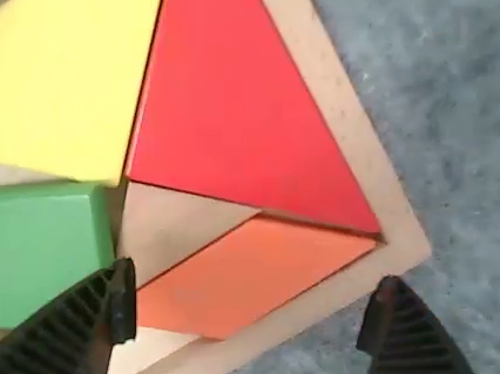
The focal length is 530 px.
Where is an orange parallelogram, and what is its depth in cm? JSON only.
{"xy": [252, 270], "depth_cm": 13.8}
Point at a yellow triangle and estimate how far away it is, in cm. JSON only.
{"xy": [29, 88], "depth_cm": 12.3}
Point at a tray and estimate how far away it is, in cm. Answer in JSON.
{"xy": [342, 111], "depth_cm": 13.1}
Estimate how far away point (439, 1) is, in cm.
13.4
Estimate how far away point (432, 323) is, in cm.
10.1
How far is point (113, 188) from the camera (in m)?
0.13
